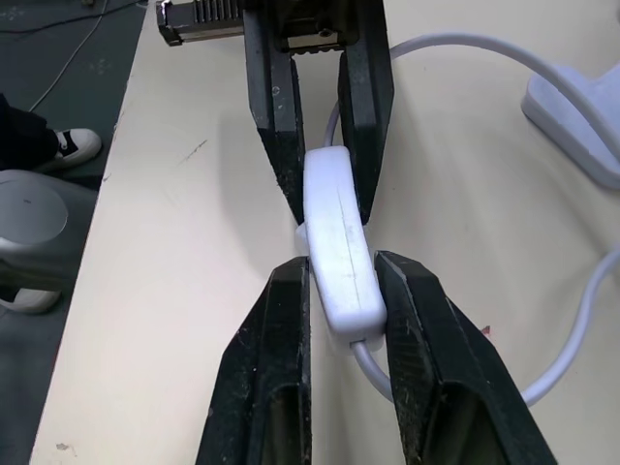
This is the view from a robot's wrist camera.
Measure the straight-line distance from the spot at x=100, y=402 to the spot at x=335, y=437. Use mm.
approx. 87 millimetres
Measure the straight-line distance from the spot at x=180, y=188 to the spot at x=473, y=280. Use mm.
approx. 138 millimetres
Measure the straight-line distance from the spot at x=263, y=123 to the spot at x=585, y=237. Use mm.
approx. 155 millimetres
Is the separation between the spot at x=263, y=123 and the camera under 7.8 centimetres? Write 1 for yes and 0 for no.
0
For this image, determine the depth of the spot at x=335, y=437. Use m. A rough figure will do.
approx. 0.13 metres
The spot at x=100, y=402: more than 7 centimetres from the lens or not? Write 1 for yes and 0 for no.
1
